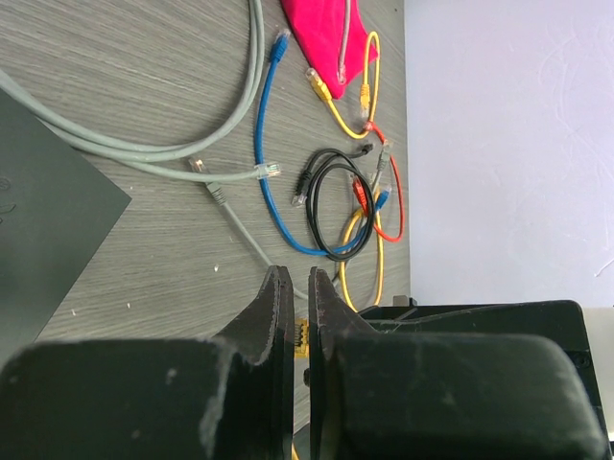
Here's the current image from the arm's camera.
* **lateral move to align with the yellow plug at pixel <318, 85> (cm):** right by 1.9
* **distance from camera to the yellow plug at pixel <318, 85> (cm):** 43.7
